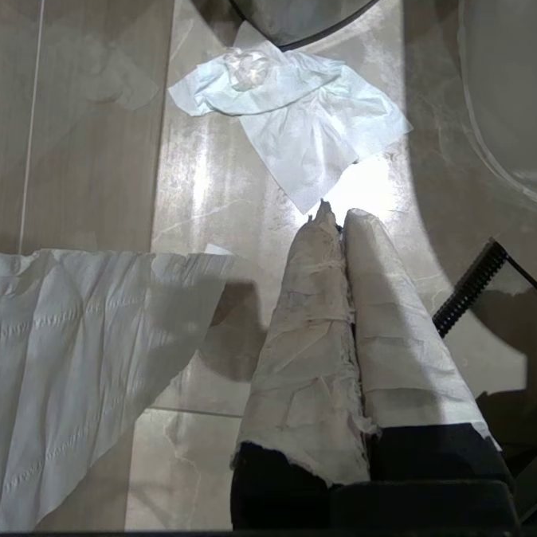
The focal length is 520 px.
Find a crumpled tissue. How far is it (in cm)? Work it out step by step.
Location: (299, 115)
Edges: (226, 53), (354, 163)
Span in pixels = sqrt((354 - 226)**2 + (163 - 53)**2) = 169 px
Actual span ~ 19.8 cm
Depth = focal length * actual span / span in pixels = 520 * 19.8 / 169 = 60.9 cm
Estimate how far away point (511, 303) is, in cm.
59.7
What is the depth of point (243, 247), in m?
0.628
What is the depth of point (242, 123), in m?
0.617
